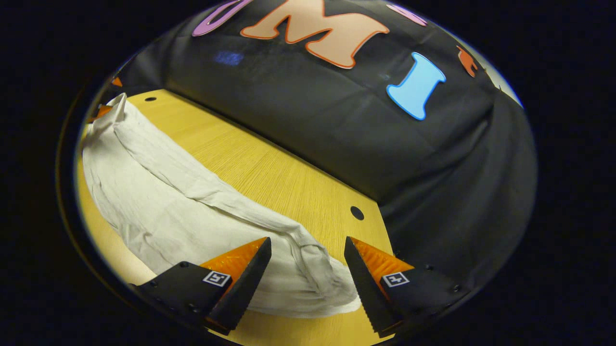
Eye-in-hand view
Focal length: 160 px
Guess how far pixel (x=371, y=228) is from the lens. 16.4 in
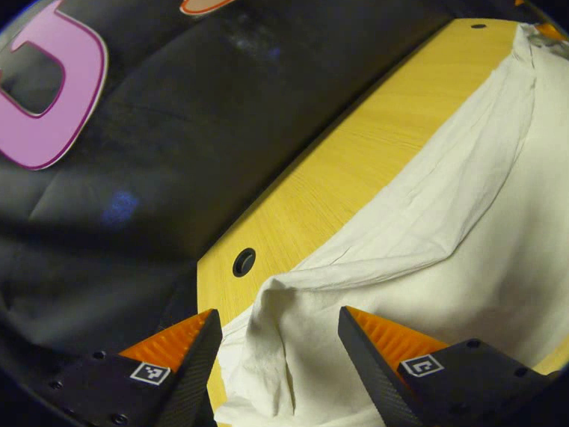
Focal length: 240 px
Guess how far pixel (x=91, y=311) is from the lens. 14.6 in
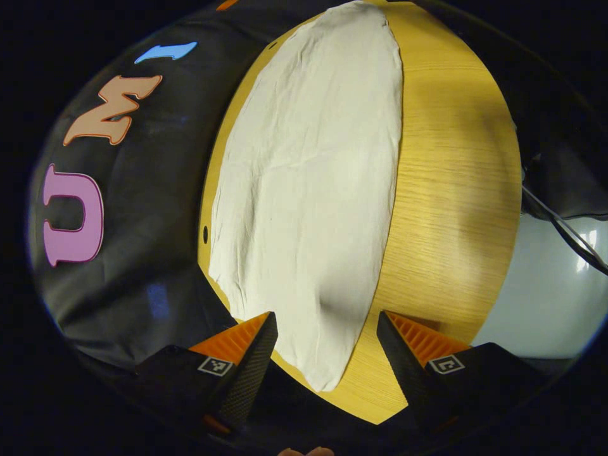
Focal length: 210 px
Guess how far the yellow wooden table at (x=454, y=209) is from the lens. 3.8 in
